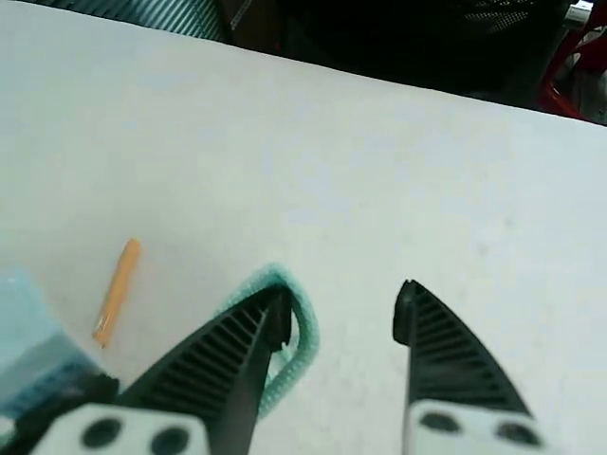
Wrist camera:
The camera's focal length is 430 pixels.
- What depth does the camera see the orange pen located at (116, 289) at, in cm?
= 32.6
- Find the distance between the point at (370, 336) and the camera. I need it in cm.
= 31.0
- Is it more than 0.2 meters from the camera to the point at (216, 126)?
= Yes
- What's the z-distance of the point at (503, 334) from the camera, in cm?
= 30.7
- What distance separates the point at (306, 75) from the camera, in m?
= 0.414
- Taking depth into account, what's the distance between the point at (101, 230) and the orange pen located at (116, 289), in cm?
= 5.7
